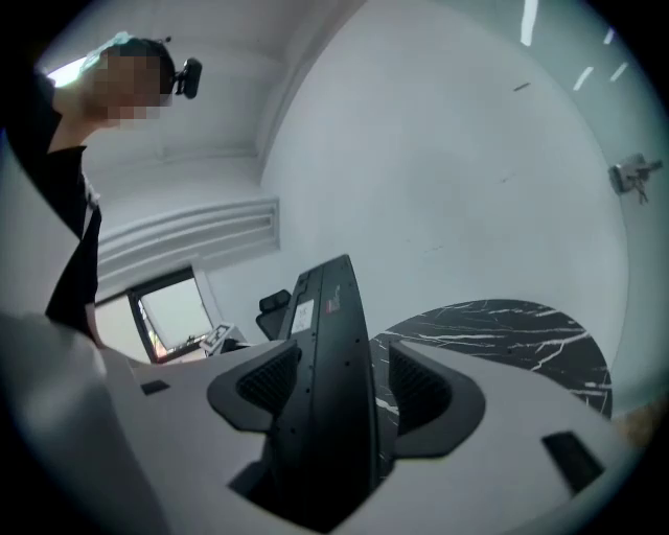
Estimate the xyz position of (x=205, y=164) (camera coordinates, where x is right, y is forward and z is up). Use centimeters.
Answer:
(-177.3, 153.7, 136.1)

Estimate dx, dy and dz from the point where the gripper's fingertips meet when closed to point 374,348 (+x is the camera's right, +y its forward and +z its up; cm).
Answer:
(16.7, 51.6, -30.2)

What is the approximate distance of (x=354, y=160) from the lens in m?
0.79

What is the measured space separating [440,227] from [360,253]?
501mm

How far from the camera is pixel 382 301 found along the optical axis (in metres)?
0.98

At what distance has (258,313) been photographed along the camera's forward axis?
159.4cm

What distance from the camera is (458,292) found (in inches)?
24.18

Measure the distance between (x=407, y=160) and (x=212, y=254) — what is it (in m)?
1.94

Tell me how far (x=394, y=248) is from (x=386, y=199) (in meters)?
0.26

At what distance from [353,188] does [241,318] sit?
5.341ft

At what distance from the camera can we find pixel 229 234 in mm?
1622

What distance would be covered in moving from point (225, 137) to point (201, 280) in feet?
6.36

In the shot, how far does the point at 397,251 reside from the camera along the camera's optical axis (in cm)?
79.5

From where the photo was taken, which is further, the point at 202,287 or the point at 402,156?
the point at 202,287

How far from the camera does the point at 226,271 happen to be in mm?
1529

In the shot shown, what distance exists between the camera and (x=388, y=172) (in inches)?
27.10

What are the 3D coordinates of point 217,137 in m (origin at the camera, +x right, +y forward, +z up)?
(-1.619, 1.478, 1.742)

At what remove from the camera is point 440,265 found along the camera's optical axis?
65.1cm

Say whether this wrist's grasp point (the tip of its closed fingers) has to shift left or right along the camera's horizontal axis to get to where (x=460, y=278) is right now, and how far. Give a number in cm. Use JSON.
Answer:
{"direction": "right", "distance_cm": 55.1}

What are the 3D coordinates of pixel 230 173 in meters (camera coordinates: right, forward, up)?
(-1.424, 1.698, 1.225)

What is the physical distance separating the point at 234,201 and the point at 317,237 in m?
0.87

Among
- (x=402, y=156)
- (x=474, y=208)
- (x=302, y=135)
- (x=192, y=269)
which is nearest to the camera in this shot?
(x=474, y=208)

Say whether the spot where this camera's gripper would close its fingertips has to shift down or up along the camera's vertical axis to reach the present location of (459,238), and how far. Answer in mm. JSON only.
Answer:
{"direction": "up", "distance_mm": 165}

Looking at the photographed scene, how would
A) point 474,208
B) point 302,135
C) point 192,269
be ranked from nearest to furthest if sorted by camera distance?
1. point 474,208
2. point 302,135
3. point 192,269

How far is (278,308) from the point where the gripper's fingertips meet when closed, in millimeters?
1599

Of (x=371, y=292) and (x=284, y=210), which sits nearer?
(x=371, y=292)

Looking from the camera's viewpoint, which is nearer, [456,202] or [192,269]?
[456,202]
